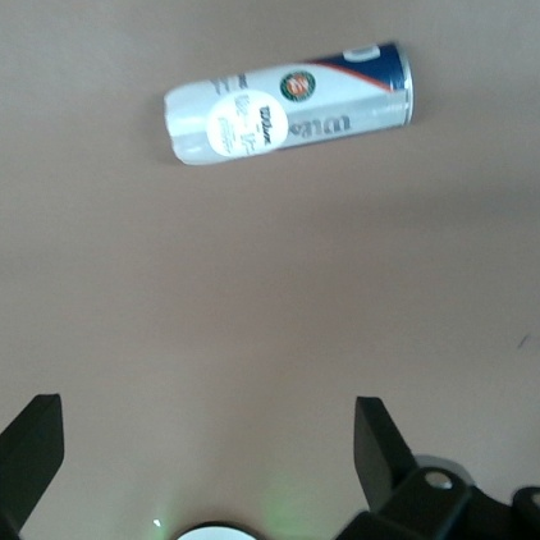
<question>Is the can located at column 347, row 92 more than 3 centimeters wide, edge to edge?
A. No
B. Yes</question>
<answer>B. Yes</answer>
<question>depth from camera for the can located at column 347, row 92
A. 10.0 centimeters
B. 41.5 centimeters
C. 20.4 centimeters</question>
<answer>B. 41.5 centimeters</answer>
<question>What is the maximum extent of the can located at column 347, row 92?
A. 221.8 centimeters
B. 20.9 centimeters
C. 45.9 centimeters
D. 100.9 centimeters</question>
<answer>B. 20.9 centimeters</answer>
